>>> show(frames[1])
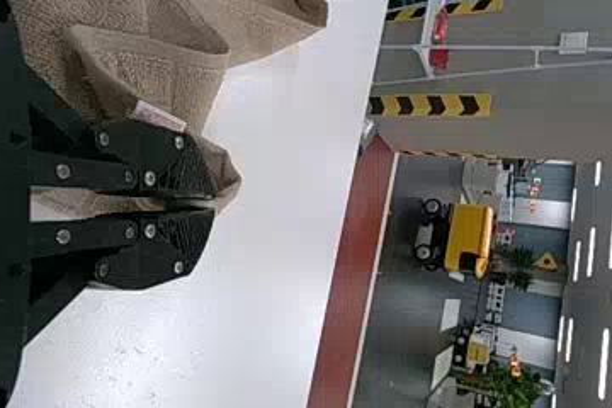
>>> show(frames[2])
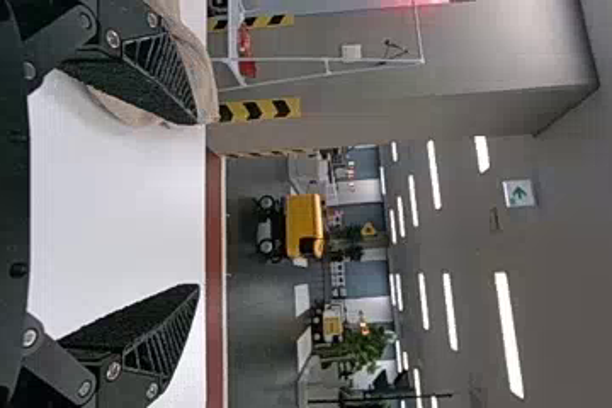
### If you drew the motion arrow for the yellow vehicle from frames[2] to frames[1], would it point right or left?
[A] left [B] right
B

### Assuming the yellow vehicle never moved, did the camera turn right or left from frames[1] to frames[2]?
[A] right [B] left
A

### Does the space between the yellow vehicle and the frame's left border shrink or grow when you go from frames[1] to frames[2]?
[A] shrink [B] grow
A

